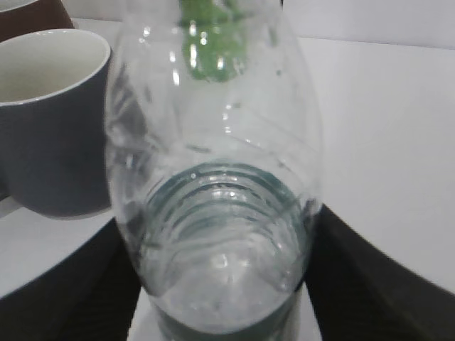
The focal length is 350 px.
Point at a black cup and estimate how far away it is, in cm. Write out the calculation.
Location: (54, 69)
Edges: (55, 30), (55, 216)
Size in pixels = 216 - 30 = 186 px
Physical size: about 11.4 cm
Distance = focal length * physical size / size in pixels = 350 * 11.4 / 186 = 21.5 cm
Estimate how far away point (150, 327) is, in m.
0.152
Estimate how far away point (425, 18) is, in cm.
35.8
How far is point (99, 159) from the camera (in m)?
0.199
